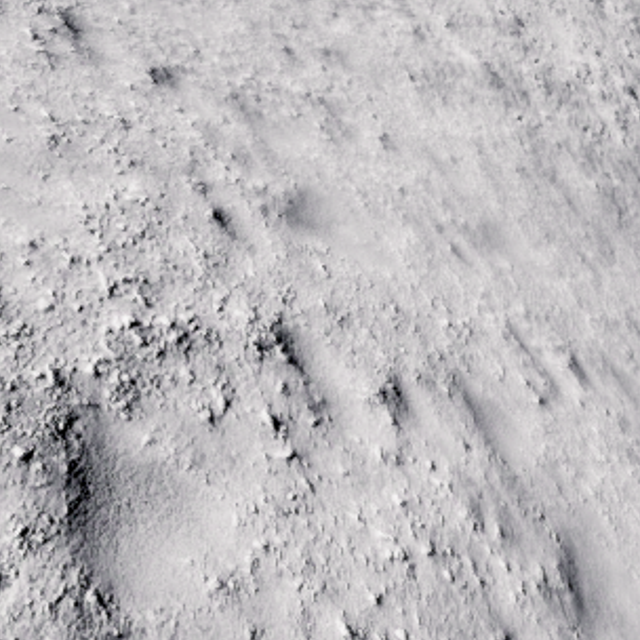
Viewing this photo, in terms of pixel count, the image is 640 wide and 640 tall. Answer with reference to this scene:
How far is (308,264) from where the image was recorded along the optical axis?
614 cm

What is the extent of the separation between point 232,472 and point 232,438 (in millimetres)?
250

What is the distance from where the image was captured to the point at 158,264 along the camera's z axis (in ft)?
15.2

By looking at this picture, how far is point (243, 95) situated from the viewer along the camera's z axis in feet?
27.3

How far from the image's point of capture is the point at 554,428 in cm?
718

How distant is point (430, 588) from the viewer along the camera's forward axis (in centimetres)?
408

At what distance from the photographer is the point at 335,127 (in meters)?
9.53

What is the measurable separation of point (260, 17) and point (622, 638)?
961 centimetres

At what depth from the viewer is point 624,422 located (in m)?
8.51

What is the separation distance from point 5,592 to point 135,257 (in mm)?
2582

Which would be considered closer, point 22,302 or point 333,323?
point 22,302

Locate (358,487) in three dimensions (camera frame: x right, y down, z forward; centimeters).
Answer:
(23, 109, 432)

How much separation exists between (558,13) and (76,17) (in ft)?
74.5

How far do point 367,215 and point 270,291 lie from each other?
297 centimetres

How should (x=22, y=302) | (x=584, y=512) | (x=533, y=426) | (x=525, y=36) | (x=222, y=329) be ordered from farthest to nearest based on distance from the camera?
(x=525, y=36) → (x=533, y=426) → (x=584, y=512) → (x=222, y=329) → (x=22, y=302)

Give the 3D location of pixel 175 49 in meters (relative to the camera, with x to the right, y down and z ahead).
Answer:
(-1.72, -3.09, 7.99)

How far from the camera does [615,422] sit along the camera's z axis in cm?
834

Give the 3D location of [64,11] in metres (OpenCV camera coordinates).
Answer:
(-2.58, -3.04, 6.75)

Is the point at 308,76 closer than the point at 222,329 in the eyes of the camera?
No

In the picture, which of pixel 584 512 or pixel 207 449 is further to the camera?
pixel 584 512

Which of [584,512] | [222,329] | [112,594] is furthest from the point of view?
[584,512]

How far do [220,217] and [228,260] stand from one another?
58cm

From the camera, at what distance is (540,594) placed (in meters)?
4.86
